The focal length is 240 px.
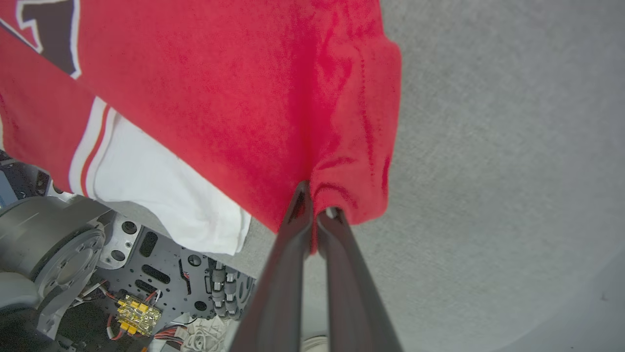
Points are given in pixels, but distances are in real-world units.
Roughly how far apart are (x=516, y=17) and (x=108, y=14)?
0.766ft

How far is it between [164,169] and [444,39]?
0.20 meters

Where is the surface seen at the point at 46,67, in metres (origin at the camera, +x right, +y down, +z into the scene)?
(-0.179, -0.070, 0.151)

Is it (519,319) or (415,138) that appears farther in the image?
(519,319)

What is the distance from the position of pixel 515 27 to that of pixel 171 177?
0.772 ft

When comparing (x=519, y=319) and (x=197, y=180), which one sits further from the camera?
(x=519, y=319)

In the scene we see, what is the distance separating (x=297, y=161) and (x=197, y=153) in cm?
6.6

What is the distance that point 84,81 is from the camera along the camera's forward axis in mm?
148

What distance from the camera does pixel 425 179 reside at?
0.530ft

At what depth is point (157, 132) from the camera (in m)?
0.15

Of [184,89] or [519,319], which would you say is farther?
[519,319]

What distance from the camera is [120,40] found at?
133mm

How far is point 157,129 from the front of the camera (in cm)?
15.2

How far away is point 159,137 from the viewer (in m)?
0.15

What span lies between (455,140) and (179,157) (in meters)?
0.18

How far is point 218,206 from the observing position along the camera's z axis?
0.17 meters

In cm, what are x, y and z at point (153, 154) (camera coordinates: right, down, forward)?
(-10.9, -1.2, 16.3)

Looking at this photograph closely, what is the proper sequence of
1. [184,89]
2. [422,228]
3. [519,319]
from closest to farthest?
1. [184,89]
2. [422,228]
3. [519,319]

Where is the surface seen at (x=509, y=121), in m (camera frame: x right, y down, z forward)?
(0.127, -0.032, 0.149)

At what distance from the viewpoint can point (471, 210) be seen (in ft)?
0.56

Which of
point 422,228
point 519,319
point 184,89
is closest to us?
point 184,89

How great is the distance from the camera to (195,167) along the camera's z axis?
0.16 metres

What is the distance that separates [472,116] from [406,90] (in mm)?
46
